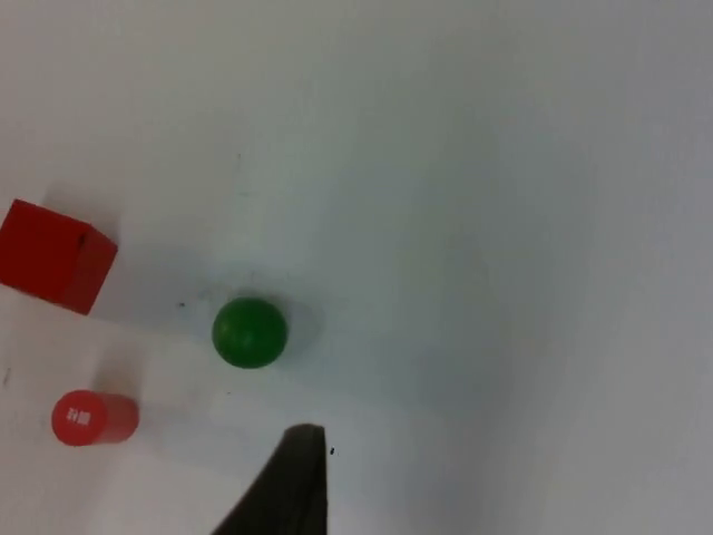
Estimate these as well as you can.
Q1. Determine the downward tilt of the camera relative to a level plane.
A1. about 74°

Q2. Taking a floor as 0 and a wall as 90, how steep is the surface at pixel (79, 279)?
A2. about 89°

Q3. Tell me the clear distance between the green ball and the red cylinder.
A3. about 2.3 in

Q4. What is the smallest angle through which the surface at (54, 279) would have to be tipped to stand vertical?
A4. about 85°

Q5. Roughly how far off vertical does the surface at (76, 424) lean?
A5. about 89°

